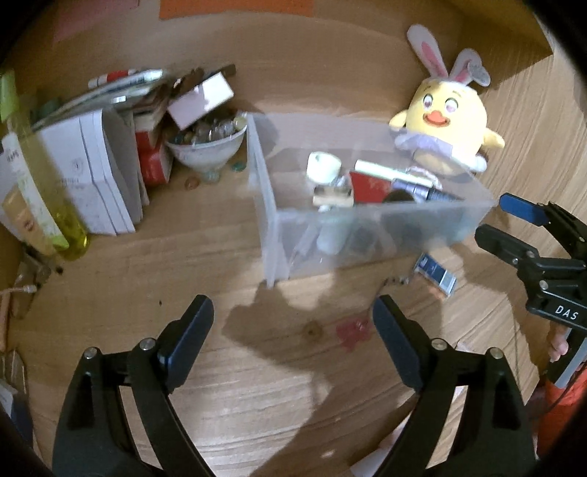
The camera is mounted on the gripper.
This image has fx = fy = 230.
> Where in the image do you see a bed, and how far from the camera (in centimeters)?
bed not visible
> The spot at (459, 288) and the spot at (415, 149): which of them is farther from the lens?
the spot at (415, 149)
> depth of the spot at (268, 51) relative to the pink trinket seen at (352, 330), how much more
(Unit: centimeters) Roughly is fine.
approx. 7 centimetres
